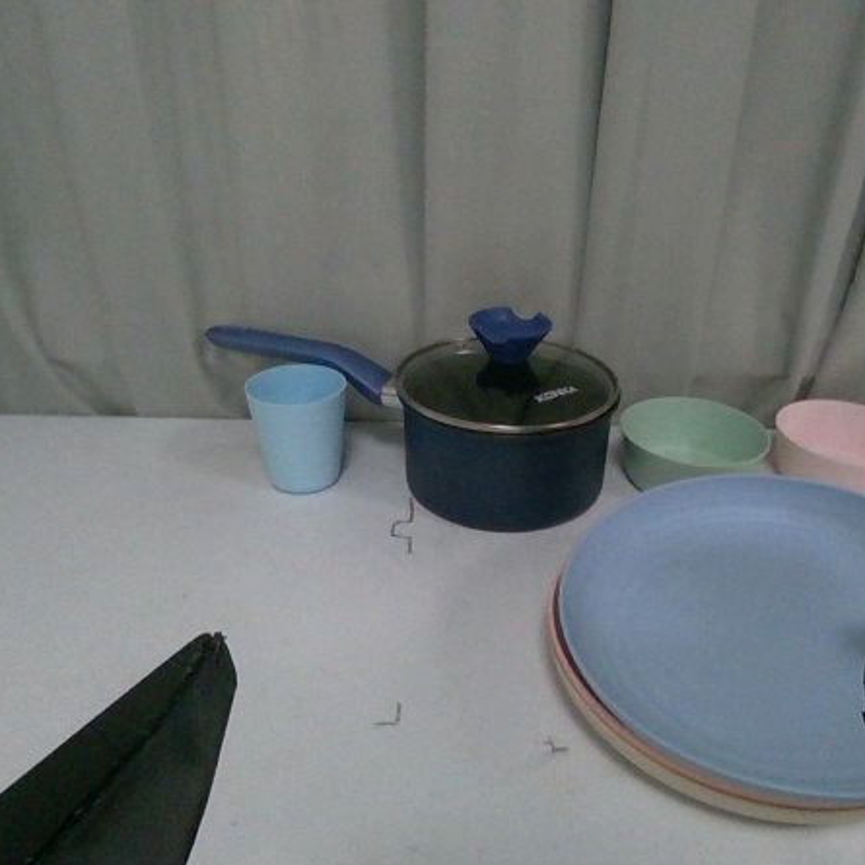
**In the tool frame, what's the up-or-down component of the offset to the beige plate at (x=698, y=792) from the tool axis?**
down: 238 mm

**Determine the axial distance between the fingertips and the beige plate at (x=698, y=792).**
roughly 161 mm

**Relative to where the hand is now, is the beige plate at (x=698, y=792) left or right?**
right

